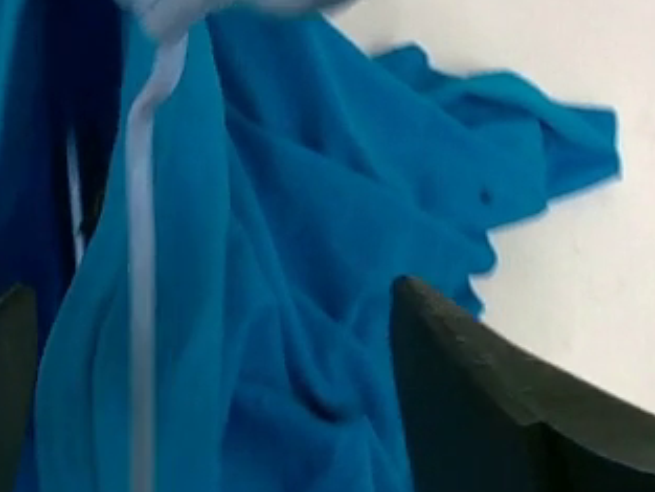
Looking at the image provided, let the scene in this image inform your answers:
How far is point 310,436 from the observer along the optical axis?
30.6 centimetres

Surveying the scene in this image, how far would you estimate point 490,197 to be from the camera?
38.2 cm

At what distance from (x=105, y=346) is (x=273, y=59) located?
6.40 inches

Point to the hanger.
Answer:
[141, 377]

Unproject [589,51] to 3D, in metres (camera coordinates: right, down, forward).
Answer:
(0.147, -0.110, 0.476)

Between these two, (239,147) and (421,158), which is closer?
(239,147)

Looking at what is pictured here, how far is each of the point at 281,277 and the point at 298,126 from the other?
6.2 centimetres

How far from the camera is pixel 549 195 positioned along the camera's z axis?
419mm

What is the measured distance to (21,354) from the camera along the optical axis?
13.4cm

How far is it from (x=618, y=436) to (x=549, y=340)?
35.9 centimetres

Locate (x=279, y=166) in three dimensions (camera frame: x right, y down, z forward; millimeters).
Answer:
(-19, -31, 317)

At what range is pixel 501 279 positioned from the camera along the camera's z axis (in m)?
0.425

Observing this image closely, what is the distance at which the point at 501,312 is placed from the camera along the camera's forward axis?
16.58 inches

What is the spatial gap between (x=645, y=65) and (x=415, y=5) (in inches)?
6.02

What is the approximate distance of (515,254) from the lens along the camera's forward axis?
1.413 feet

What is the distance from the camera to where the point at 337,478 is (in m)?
0.304

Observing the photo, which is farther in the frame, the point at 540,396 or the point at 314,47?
the point at 314,47

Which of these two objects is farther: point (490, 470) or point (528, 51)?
point (528, 51)
